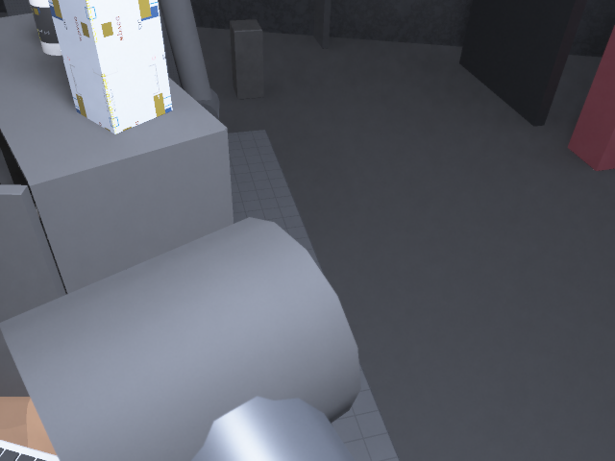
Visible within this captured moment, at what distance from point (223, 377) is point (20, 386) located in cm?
54.4

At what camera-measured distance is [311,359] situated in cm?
21.9

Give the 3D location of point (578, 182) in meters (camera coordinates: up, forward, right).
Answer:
(0.208, 2.369, 1.181)

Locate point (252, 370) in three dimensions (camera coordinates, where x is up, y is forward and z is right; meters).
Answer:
(-0.053, 0.206, -0.021)

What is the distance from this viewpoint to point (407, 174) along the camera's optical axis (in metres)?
2.38

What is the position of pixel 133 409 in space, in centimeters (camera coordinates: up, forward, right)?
(-6.1, 18.4, -5.9)

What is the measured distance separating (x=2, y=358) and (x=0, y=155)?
24.8cm

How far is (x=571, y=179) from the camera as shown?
2.39 m

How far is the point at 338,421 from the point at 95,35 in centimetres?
48.3

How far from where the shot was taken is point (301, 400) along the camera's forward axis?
21.9cm

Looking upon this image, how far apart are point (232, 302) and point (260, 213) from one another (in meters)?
0.73

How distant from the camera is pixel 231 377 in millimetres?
202

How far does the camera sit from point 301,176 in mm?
2339

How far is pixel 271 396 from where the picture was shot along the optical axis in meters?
0.21

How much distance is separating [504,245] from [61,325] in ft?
6.57

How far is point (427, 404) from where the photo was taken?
4.874 ft

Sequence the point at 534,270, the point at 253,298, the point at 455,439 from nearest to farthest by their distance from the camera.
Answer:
the point at 253,298, the point at 455,439, the point at 534,270

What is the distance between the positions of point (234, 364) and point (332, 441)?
5.1cm

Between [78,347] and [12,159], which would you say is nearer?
[78,347]

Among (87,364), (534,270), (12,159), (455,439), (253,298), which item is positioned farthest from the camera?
(534,270)

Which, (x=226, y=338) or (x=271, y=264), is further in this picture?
(x=271, y=264)

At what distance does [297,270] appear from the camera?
0.23 metres
